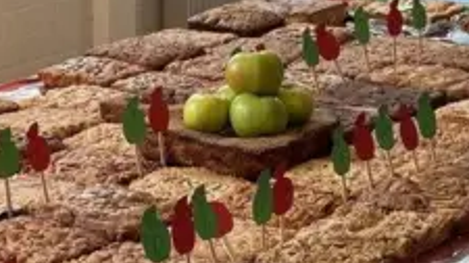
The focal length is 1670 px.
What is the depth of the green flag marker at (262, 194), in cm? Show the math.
Edges: (263, 170), (263, 226)
Physical size parallel to the image plane ~ 7.8 cm
Apparent size = 226 - 170 = 56 px
Distance = focal length * physical size / apparent size = 1670 * 7.8 / 56 = 232.6 cm
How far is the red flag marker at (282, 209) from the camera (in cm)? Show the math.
Edges: (283, 169), (282, 243)
Physical size parallel to the image plane ~ 10.7 cm
Apparent size = sqrt((283 - 282)**2 + (243 - 169)**2) = 74 px
Distance = focal length * physical size / apparent size = 1670 * 10.7 / 74 = 241.5 cm
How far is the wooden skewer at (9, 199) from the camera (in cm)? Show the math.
Edges: (6, 178), (10, 215)
Physical size parallel to the image plane ~ 5.6 cm
Apparent size = sqrt((10 - 6)**2 + (215 - 178)**2) = 37 px
Distance = focal length * physical size / apparent size = 1670 * 5.6 / 37 = 252.8 cm
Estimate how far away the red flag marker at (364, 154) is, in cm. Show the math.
Edges: (357, 115), (373, 187)
Physical size parallel to the image plane ~ 11.6 cm
Apparent size = sqrt((373 - 357)**2 + (187 - 115)**2) = 74 px
Distance = focal length * physical size / apparent size = 1670 * 11.6 / 74 = 261.8 cm
